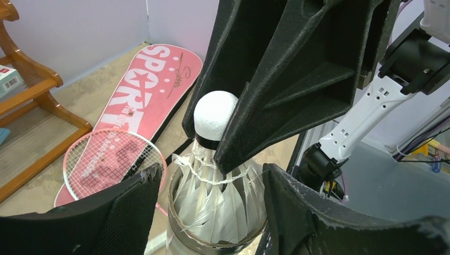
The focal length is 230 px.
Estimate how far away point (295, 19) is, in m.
0.09
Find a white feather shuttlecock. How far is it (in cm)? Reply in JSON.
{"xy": [217, 199], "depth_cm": 12.6}
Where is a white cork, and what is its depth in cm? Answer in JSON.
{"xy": [214, 107], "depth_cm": 11.0}
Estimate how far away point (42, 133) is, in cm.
57.1
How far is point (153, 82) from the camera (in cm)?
73.7
